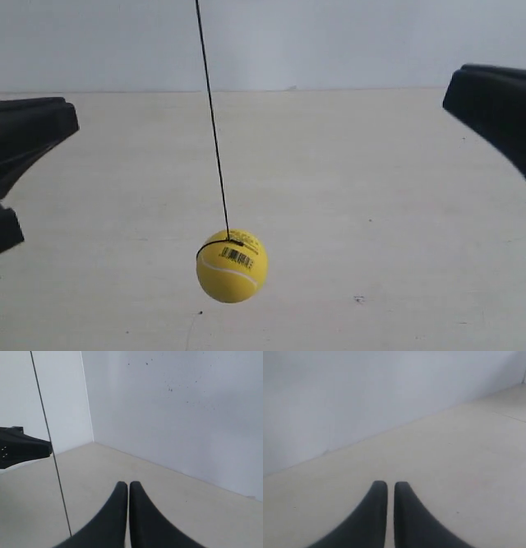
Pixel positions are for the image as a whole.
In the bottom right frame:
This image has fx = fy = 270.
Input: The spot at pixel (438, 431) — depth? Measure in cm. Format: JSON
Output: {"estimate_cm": 78.4}
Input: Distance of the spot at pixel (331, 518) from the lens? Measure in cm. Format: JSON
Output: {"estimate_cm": 49.1}
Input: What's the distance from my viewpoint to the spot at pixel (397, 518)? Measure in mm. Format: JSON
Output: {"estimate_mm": 98}
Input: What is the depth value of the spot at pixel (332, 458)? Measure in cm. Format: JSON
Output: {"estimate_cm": 65.9}
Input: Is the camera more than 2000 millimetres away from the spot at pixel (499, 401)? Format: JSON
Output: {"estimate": false}
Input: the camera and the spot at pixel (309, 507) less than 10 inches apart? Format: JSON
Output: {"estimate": false}
